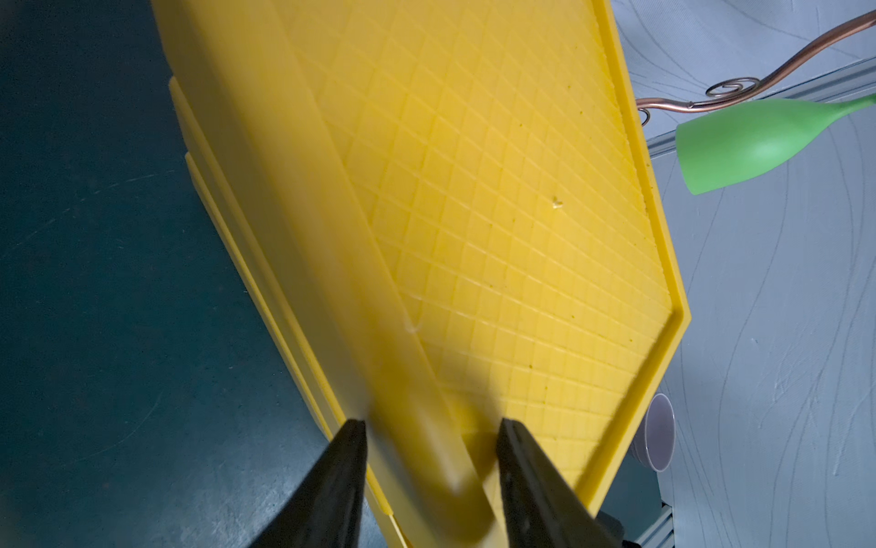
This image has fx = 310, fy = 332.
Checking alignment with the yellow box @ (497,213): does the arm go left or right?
Right
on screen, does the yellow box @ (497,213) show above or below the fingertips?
Above
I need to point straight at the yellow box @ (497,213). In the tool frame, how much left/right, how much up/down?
0.020 meters to the right and 0.057 meters up
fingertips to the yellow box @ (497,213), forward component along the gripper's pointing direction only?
0.034 meters
